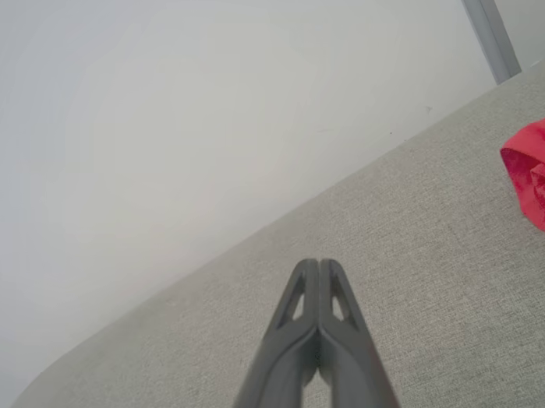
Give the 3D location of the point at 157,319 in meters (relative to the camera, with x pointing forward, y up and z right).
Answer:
(0.464, -0.135, -0.131)

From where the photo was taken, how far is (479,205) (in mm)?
255

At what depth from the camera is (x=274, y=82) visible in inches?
21.33

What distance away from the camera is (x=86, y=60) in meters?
0.526

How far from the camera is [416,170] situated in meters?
0.343

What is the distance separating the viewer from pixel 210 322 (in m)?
0.373

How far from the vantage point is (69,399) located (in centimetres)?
47.3

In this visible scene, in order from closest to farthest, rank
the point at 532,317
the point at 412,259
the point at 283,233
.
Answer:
the point at 532,317
the point at 412,259
the point at 283,233

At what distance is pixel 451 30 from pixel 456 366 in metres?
0.481

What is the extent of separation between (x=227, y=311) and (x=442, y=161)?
241mm

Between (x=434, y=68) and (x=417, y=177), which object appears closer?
(x=417, y=177)

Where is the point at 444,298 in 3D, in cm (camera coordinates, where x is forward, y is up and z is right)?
(21.9, -5.7, 10.2)

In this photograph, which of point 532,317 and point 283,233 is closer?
point 532,317

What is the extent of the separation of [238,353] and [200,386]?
40mm

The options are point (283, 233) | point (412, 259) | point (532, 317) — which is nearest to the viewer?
point (532, 317)

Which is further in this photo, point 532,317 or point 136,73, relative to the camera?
point 136,73

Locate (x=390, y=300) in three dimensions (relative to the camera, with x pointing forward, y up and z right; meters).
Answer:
(0.245, -0.063, 0.077)

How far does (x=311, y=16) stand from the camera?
1.677 feet

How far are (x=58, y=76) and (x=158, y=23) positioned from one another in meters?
0.149

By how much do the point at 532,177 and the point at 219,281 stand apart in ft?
1.040

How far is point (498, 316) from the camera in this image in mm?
190

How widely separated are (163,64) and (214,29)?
82 mm

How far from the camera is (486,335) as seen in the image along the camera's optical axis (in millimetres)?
188
